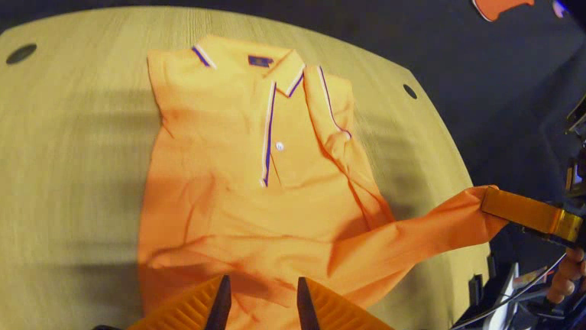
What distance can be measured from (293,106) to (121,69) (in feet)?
0.739

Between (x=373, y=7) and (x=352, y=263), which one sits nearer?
(x=352, y=263)

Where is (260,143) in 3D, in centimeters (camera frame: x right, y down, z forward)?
(-3.4, -2.5, 25.1)

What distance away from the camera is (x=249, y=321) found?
167 millimetres

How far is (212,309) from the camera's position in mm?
95

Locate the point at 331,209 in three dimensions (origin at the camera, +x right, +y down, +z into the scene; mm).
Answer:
(43, 56, 264)

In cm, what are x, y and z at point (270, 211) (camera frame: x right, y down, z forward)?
(-2.1, 5.1, 22.7)

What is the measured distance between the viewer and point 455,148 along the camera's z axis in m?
0.602

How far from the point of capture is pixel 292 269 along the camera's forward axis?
0.690ft

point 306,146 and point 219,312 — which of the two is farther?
point 306,146

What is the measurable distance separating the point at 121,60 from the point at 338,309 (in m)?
0.346

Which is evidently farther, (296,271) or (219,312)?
(296,271)

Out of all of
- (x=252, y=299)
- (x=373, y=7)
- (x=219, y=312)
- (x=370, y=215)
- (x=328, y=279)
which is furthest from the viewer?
(x=373, y=7)

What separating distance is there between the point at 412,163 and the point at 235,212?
34.2 cm

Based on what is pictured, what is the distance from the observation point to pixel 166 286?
0.490ft

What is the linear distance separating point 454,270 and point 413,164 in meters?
0.244

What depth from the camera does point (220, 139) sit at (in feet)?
0.754

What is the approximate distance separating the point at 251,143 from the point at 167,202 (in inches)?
4.26

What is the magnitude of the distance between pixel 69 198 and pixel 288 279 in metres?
0.214

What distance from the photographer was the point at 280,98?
30.3 cm

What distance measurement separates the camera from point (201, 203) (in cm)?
19.6

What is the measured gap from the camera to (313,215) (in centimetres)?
25.0

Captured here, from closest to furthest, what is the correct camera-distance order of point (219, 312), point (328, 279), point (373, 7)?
1. point (219, 312)
2. point (328, 279)
3. point (373, 7)
